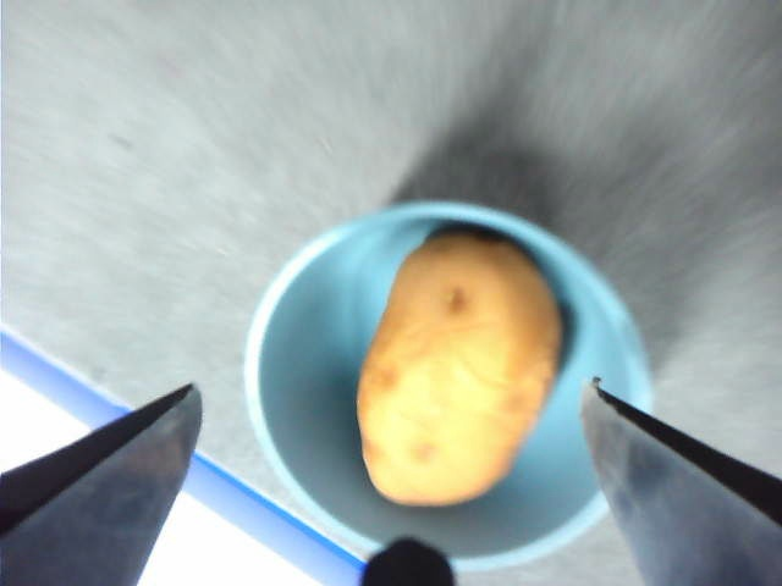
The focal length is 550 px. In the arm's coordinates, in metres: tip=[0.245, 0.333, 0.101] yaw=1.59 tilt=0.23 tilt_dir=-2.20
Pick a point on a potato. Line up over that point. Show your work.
Potato: pixel (460, 369)
Where the gripper would land: (418, 356)
Error right in the picture ≈ 0.012 m
Error up in the picture ≈ -0.002 m
Picture right, in the arm's axes = (cos(yaw), sin(yaw)) = (cos(1.59), sin(1.59)) = (-0.019, 1.000)
Picture up, in the arm's axes = (-sin(yaw), cos(yaw)) = (-1.000, -0.019)
Move = error right × picture right + error up × picture up = 0.012 × (-0.019, 1.000) + (-0.002) × (-1.000, -0.019) = (0.002, 0.012) m
New position = tip + move = (0.245, 0.333) + (0.002, 0.012) = (0.247, 0.345) m
Distance to move = √(0.002² + 0.012²) = 0.012 m
Lined up already (within 0.02 m)? 0.012 < 0.02, so yes
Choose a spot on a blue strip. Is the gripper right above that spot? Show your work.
Blue strip: pixel (224, 493)
Where the gripper would land: (418, 356)
Error right in the picture ≈ -0.105 m
Error up in the picture ≈ -0.105 m
Picture right, in the arm's axes = (cos(yaw), sin(yaw)) = (cos(1.59), sin(1.59)) = (-0.019, 1.000)
Picture up, in the arm's axes = (-sin(yaw), cos(yaw)) = (-1.000, -0.019)
Move = error right × picture right + error up × picture up = -0.105 × (-0.019, 1.000) + (-0.105) × (-1.000, -0.019) = (0.107, -0.103) m
New position = tip + move = (0.245, 0.333) + (0.107, -0.103) = (0.352, 0.230) m
Distance to move = √(0.107² + (-0.103)²) = 0.149 m
Lined up (within 0.02 m)? 0.149 ≥ 0.02, so no
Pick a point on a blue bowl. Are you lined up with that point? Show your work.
Blue bowl: pixel (319, 311)
Where the gripper would land: (418, 356)
Error right in the picture ≈ -0.038 m
Error up in the picture ≈ 0.005 m
Picture right, in the arm's axes = (cos(yaw), sin(yaw)) = (cos(1.59), sin(1.59)) = (-0.019, 1.000)
Picture up, in the arm's axes = (-sin(yaw), cos(yaw)) = (-1.000, -0.019)
Move = error right × picture right + error up × picture up = -0.038 × (-0.019, 1.000) + 0.005 × (-1.000, -0.019) = (-0.004, -0.038) m
New position = tip + move = (0.245, 0.333) + (-0.004, -0.038) = (0.241, 0.295) m
Distance to move = √((-0.004)² + (-0.038)²) = 0.038 m
Lined up (within 0.02 m)? 0.038 ≥ 0.02, so no
